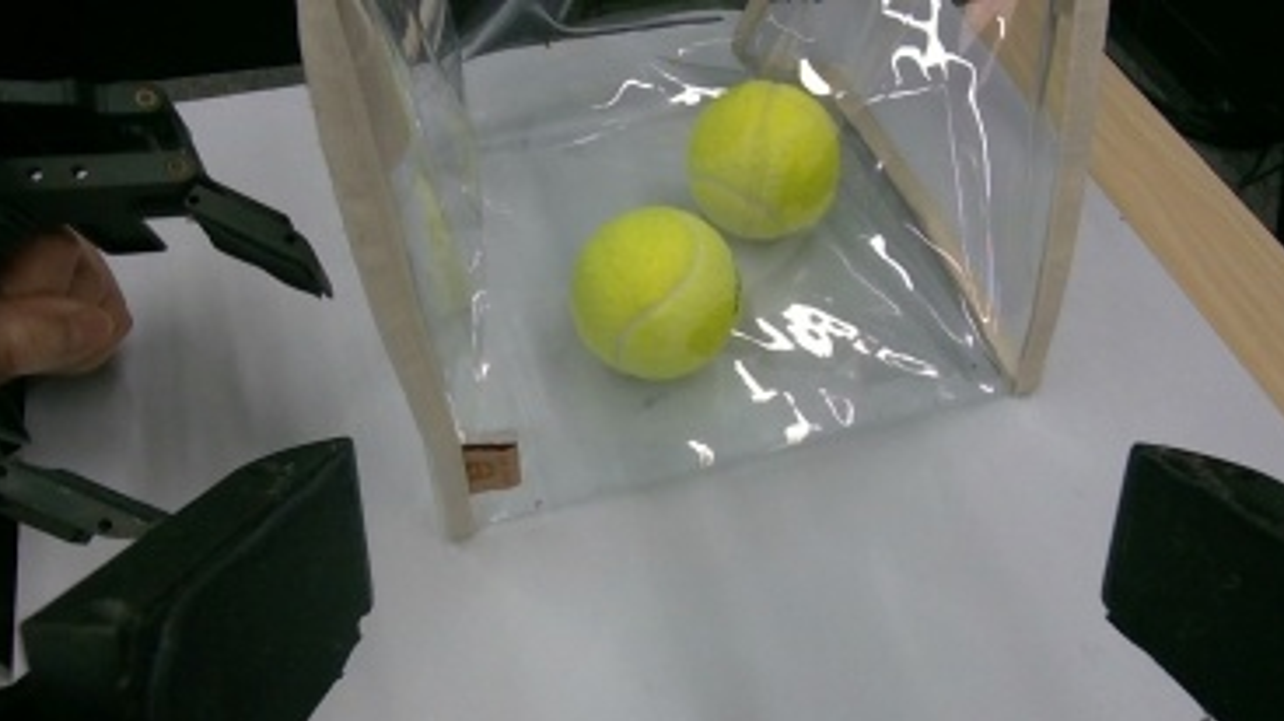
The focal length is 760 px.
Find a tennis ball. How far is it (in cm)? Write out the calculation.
Position in the image: (652, 271)
Opposite edges: (654, 208), (654, 379)
Span in pixels = 379 - 208 = 171 px
Actual span: about 6.5 cm
Distance = focal length * actual span / span in pixels = 760 * 6.5 / 171 = 28.9 cm
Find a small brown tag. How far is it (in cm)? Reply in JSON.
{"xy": [495, 467], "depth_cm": 24.9}
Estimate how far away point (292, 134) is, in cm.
36.9
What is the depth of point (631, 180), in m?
0.37
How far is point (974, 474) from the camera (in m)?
0.31
